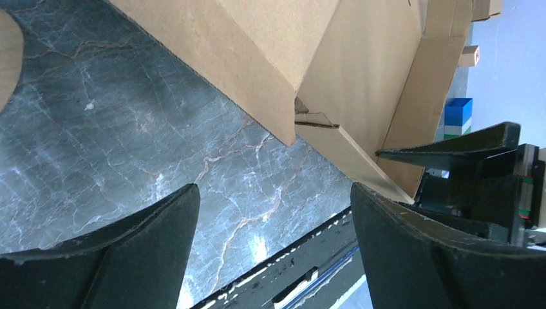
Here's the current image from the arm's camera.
how far away is the spot at [480, 42] from the camera in this shot
Answer: about 62.4 centimetres
Does the spot at [312, 197] lie farther from the camera than the spot at [15, 109]? Reply YES or NO.
Answer: YES
does the camera sit more than 35 centimetres from the spot at [129, 55]
Reply YES or NO.
Answer: NO
What's the distance from my viewpoint to the spot at [499, 165]?
Answer: about 22.3 centimetres
